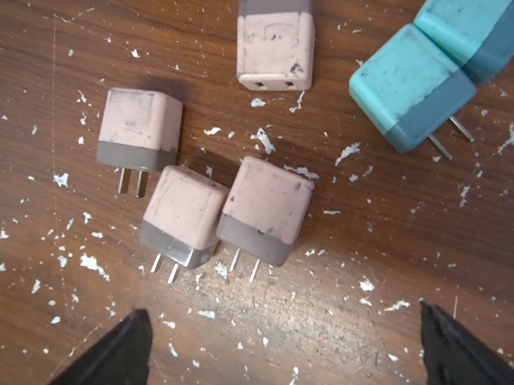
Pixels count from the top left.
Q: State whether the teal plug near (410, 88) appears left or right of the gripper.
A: right
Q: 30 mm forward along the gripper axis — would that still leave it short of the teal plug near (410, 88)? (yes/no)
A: yes
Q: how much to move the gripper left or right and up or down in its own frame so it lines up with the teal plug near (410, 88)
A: right: 64 mm; up: 59 mm
